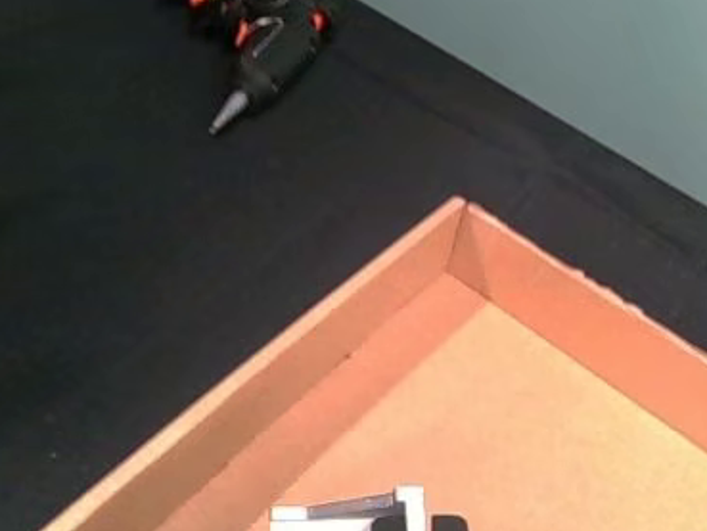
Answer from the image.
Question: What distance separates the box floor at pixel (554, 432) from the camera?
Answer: Roughly 11.2 inches.

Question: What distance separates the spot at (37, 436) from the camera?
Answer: Roughly 10.2 inches.

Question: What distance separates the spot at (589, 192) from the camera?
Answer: Roughly 14.9 inches.

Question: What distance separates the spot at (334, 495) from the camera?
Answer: Roughly 10.1 inches.

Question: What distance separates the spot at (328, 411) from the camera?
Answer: Roughly 10.9 inches.

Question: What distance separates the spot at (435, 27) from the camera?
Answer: Roughly 31.6 inches.

